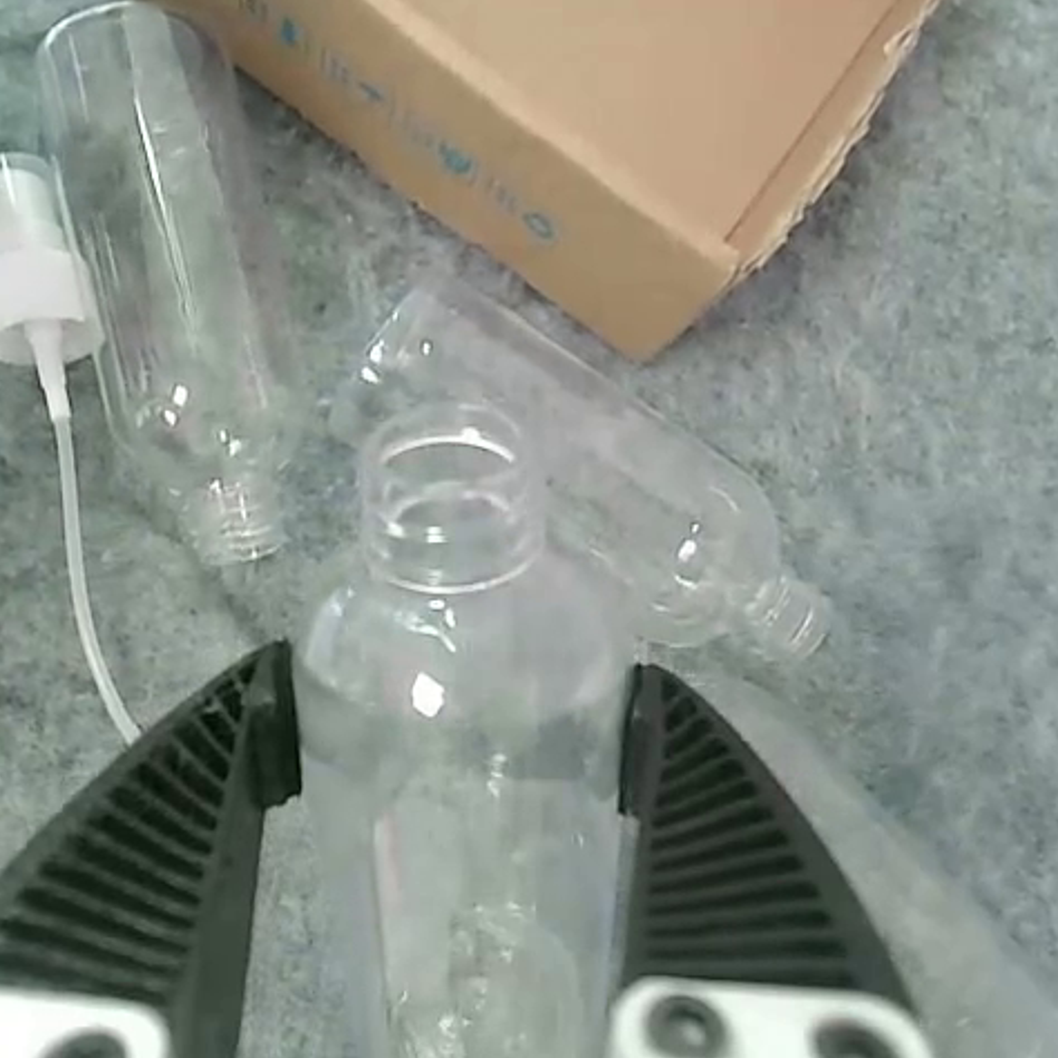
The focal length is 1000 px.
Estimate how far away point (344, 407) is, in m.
0.234
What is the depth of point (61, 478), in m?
0.220
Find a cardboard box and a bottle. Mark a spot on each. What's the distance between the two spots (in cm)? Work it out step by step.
Cardboard box: pixel (614, 101), depth ~ 25.9 cm
Bottle: pixel (512, 762), depth ~ 12.8 cm
Offset across the image ~ 14.4 cm
Depth offset = 25.9 - 12.8 = 13.1 cm
Straight-line distance = sqrt(offset across the image**2 + depth offset**2) = sqrt(14.4**2 + 13.1**2) = 19.5 cm
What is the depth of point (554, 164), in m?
0.196
